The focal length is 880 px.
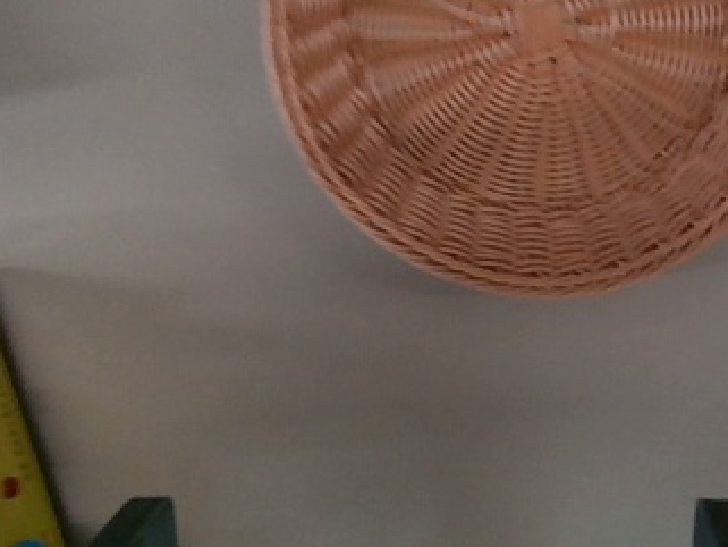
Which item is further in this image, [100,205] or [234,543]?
[234,543]

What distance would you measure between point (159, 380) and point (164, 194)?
5.31 inches

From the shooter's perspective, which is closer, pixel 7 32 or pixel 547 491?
pixel 7 32

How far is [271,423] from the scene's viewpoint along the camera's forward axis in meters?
0.632

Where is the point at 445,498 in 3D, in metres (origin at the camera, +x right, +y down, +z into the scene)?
(0.059, 0.159, 0.629)

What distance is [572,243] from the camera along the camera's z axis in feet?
1.670

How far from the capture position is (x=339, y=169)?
1.633ft

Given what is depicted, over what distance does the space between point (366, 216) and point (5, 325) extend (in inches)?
11.25

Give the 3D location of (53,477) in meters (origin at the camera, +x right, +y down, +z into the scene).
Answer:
(-0.220, 0.146, 0.684)

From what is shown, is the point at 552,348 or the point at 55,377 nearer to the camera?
the point at 552,348

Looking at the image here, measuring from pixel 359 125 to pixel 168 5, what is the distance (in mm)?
134

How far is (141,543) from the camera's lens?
144 mm

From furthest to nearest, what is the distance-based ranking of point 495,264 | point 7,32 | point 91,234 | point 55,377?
point 55,377 → point 91,234 → point 7,32 → point 495,264

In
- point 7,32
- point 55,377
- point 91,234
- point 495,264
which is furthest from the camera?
point 55,377

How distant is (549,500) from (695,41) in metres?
0.329

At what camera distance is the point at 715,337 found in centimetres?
54.3

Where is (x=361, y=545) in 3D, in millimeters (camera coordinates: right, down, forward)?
(1, 198, 658)

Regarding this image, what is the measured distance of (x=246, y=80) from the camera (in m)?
0.542

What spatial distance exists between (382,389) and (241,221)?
0.145 metres

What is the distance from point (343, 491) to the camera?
2.107 ft

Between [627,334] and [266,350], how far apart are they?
0.240 m

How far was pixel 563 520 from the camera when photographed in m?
0.618

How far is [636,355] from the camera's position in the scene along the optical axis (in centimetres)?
55.9
